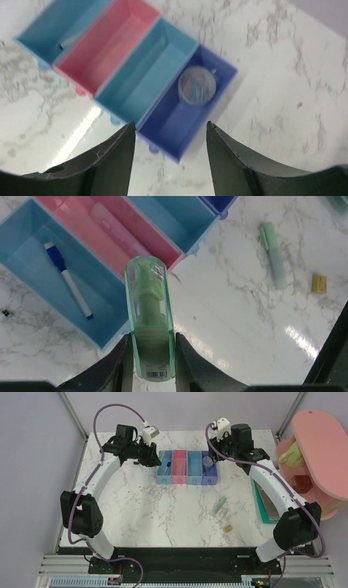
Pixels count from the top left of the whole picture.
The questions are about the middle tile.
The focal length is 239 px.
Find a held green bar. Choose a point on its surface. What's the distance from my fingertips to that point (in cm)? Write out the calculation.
Where the fingertips would meet: pixel (154, 339), depth ~ 14.9 cm
Held green bar: pixel (149, 301), depth ~ 12.9 cm
Forward = object depth - fingertip depth = 12.9 - 14.9 = -2.0 cm
Right of the fingertips ~ -0.3 cm
Down from the fingertips ~ -2.3 cm
Distance = sqrt(forward**2 + right**2 + down**2) = sqrt((-2.0)**2 + (-0.3)**2 + (-2.3)**2) = 3.1 cm
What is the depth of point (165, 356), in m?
0.141
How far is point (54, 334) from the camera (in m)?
0.313
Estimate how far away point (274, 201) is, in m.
0.434
